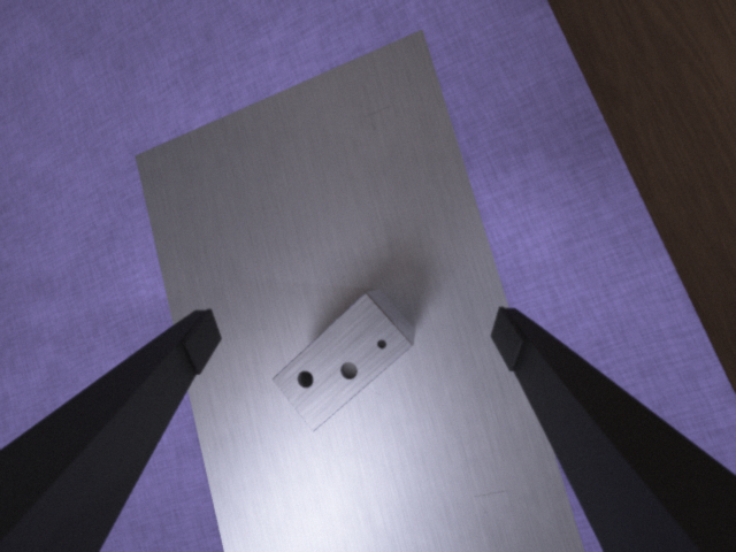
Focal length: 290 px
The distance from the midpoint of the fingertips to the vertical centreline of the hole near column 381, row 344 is 15 mm.
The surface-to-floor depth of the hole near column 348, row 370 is 5 mm.
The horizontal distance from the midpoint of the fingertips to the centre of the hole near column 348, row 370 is 30 mm.
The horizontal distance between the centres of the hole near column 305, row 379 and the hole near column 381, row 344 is 41 mm.
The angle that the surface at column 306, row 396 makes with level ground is 0 deg.
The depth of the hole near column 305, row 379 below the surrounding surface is 13 mm.
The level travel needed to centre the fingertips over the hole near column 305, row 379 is 46 mm.
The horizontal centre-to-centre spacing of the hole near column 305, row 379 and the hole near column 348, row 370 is 22 mm.
